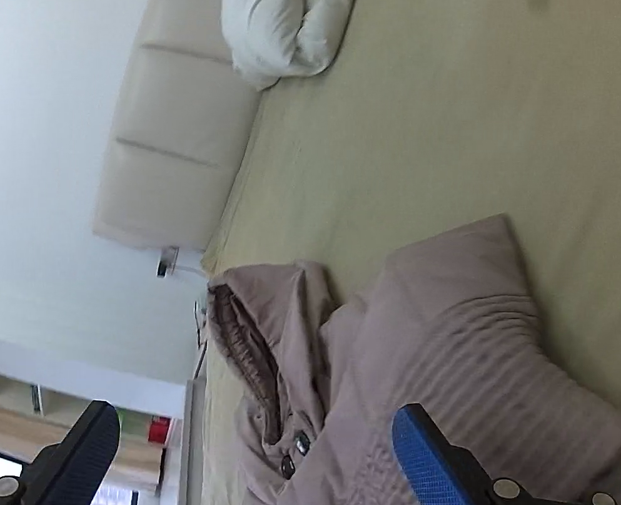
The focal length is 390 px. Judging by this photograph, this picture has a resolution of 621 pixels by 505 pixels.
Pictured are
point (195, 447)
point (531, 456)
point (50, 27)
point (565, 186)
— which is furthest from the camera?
point (195, 447)

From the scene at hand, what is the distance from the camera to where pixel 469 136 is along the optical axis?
32.5 centimetres

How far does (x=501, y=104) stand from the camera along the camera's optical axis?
0.288 metres

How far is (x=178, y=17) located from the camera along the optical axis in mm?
1330

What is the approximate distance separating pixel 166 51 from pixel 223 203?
748mm

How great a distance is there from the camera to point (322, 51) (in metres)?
0.719

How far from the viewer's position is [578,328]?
7.03 inches

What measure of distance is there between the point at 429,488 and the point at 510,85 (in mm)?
318

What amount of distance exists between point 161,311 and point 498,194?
2.268 meters

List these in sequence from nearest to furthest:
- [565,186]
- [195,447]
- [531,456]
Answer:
[531,456] → [565,186] → [195,447]

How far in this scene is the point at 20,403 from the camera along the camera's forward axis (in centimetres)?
226.4

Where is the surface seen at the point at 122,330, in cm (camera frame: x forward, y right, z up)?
(227.9, -123.4, -49.1)

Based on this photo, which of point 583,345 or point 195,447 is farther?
point 195,447

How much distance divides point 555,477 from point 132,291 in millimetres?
2368

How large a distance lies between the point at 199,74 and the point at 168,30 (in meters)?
0.253

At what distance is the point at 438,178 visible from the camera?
14.14 inches

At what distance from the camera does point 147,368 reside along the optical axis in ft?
7.237

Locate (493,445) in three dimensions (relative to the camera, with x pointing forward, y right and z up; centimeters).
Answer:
(14.6, 8.7, -8.4)

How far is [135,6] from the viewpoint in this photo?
1370mm

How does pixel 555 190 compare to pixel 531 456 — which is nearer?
pixel 531 456

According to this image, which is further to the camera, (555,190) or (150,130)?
(150,130)

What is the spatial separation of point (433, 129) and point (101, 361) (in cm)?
235.4

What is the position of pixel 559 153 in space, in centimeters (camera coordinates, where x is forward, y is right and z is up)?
(22.1, 17.4, 7.4)
